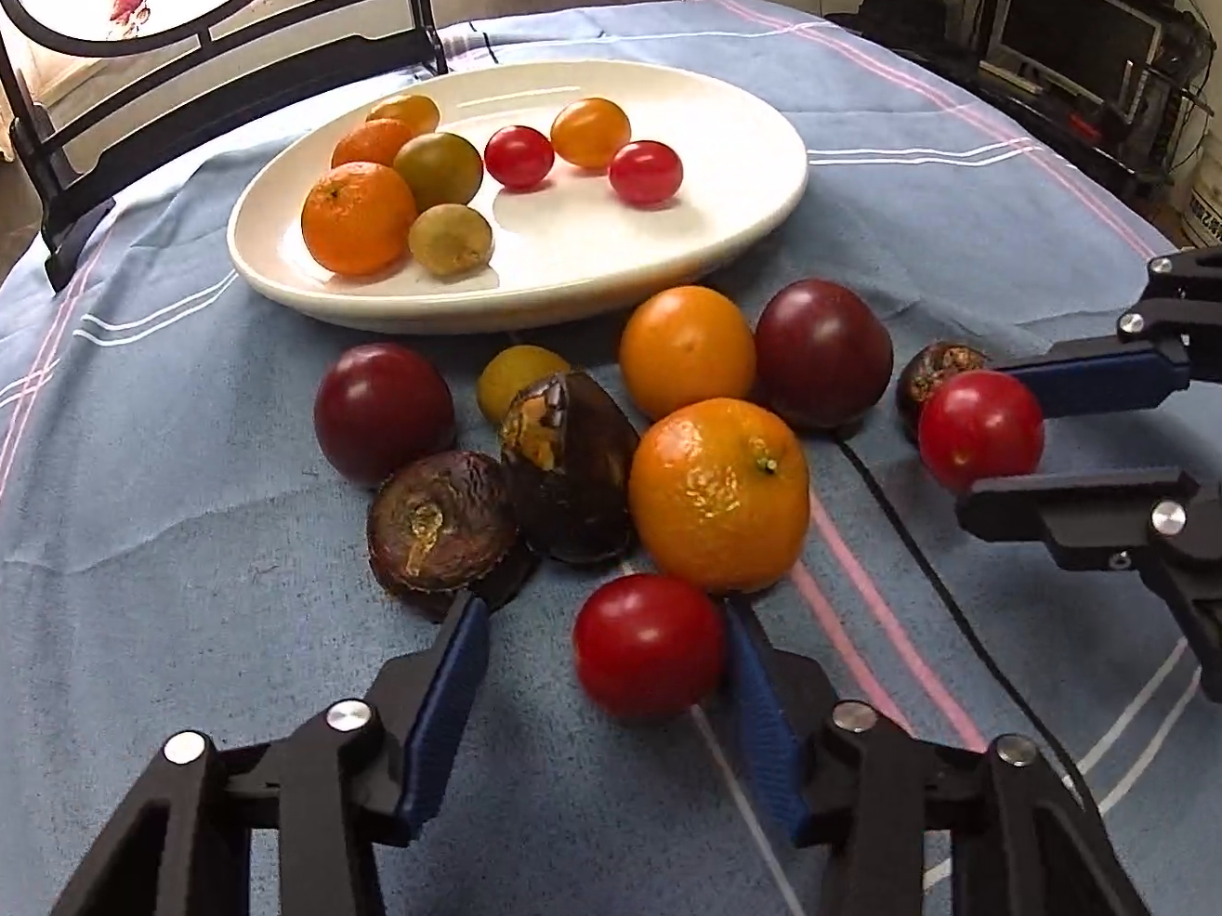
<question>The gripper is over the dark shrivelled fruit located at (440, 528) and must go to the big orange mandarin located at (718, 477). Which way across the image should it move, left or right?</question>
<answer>Right</answer>
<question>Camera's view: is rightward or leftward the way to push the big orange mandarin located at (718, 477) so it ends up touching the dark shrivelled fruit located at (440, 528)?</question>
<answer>Leftward</answer>
